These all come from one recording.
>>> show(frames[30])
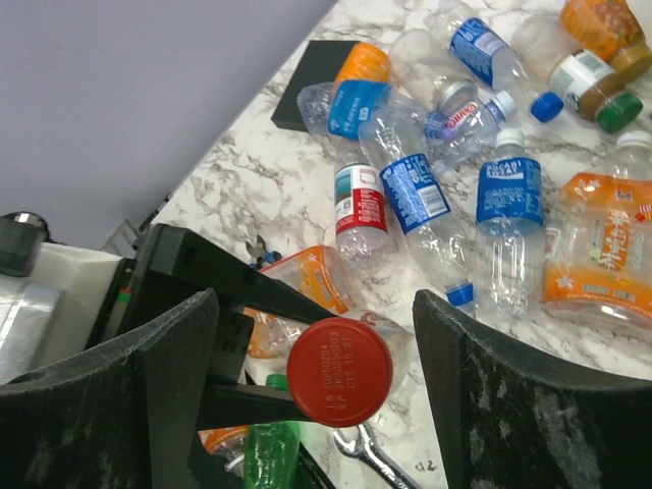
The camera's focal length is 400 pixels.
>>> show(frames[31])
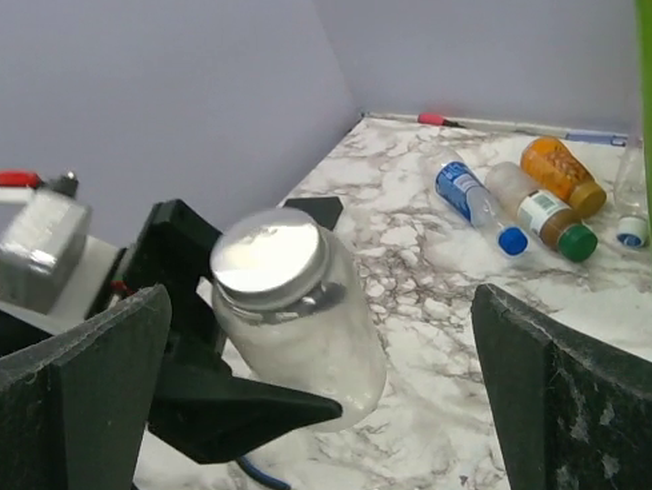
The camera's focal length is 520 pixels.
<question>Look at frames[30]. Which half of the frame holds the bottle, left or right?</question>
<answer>Right.</answer>
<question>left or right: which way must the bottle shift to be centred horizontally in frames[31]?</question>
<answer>Left.</answer>
